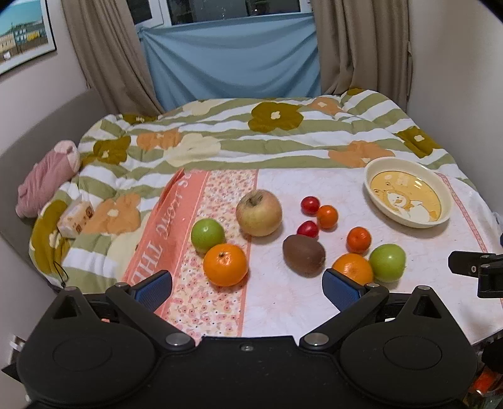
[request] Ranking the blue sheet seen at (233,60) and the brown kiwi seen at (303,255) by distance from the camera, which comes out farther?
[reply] the blue sheet
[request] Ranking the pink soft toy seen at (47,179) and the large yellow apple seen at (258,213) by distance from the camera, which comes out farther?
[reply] the pink soft toy
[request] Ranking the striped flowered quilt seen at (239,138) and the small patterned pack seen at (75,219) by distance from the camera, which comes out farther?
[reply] the striped flowered quilt
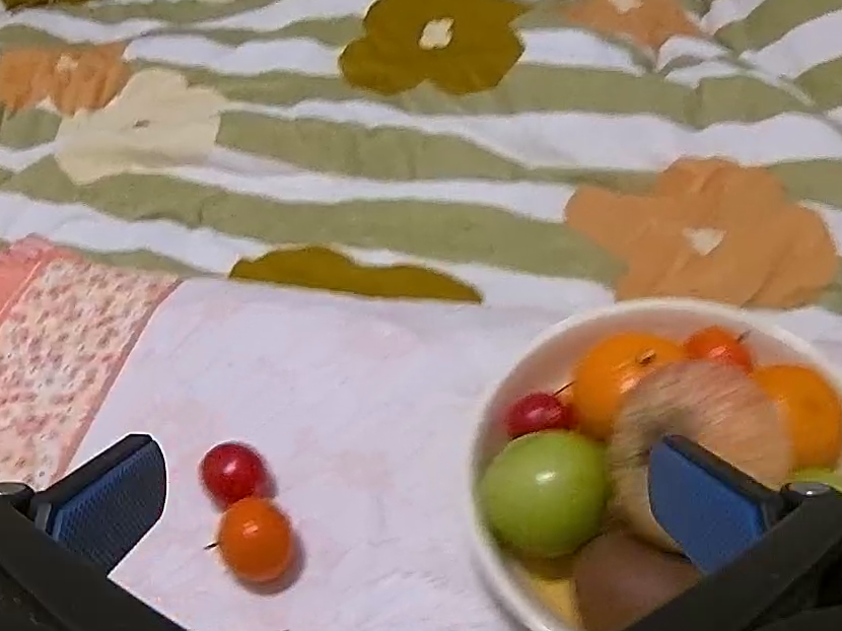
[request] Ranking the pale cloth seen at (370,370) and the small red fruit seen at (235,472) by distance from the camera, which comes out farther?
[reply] the pale cloth
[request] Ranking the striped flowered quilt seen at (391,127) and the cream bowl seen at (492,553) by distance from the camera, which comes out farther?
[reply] the striped flowered quilt
